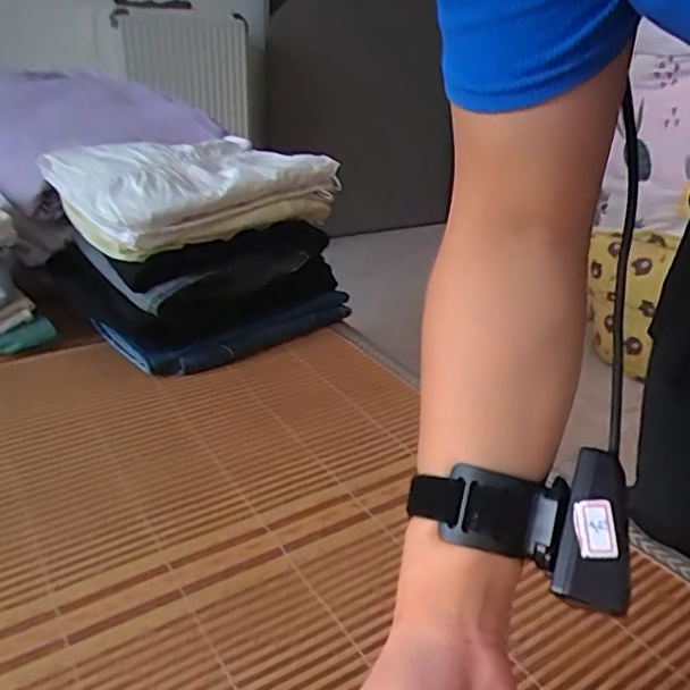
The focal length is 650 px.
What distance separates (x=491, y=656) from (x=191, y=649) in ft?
0.719

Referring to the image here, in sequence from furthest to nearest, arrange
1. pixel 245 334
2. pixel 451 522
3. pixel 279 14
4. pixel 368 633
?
pixel 279 14, pixel 245 334, pixel 368 633, pixel 451 522

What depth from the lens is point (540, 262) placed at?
314mm

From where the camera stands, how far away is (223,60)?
1.754 metres

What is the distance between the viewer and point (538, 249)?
314 millimetres

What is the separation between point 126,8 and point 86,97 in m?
0.873

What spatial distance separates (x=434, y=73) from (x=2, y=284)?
81.27 inches

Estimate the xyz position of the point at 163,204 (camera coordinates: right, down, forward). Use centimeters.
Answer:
(-18.2, -14.1, 65.6)

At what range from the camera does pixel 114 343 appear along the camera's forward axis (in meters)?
0.764

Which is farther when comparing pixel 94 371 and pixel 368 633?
pixel 94 371

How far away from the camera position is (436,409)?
1.049 ft

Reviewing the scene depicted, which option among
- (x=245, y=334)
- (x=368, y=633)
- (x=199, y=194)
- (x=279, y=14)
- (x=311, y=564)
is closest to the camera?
(x=368, y=633)

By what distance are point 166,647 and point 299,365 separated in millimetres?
409

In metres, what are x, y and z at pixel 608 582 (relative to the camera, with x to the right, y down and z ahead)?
(0.113, 0.102, 0.279)

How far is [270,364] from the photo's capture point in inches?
30.83

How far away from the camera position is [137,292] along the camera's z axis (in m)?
0.688

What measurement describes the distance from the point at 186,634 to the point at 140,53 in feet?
4.963

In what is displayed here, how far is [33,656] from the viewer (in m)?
0.401

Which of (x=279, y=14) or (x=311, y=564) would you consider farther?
(x=279, y=14)

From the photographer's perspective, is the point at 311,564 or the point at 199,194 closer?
the point at 311,564

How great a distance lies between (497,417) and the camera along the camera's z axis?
1.013ft

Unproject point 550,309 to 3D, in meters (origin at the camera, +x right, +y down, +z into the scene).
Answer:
(0.099, -0.017, 0.315)

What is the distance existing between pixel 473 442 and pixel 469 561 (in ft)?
0.177
